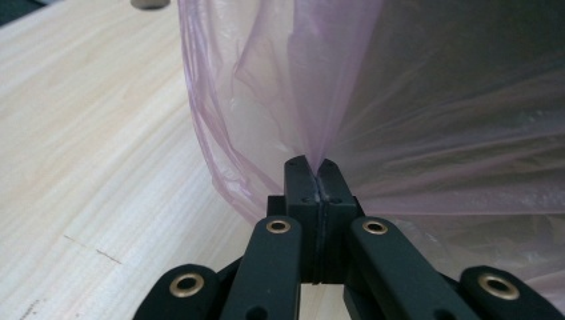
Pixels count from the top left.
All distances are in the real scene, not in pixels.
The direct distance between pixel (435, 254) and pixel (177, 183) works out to 19.4 cm.
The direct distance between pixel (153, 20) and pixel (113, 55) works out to 8.0 cm.
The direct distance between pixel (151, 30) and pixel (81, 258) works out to 26.9 cm.
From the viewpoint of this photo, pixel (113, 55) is 30.6 cm away.
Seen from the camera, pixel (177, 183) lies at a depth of 22.5 cm.
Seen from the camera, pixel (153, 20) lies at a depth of 35.4 cm.
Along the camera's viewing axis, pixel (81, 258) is 18.5 cm out.
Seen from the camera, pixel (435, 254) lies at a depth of 19.7 cm.
